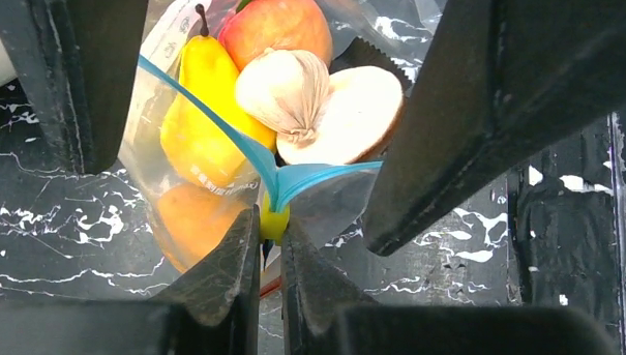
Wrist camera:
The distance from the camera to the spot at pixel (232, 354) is 6.3 centimetres.
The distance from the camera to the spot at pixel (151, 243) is 36.0 centimetres.
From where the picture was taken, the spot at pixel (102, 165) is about 9.0 centimetres away.
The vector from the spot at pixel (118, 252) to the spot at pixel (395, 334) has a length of 37.0 centimetres.
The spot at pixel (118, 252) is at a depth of 35.9 centimetres.
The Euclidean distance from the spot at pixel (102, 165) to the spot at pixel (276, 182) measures 5.3 centimetres.
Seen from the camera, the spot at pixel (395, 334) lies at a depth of 3.3 centimetres.
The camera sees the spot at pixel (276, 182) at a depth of 13.1 centimetres.
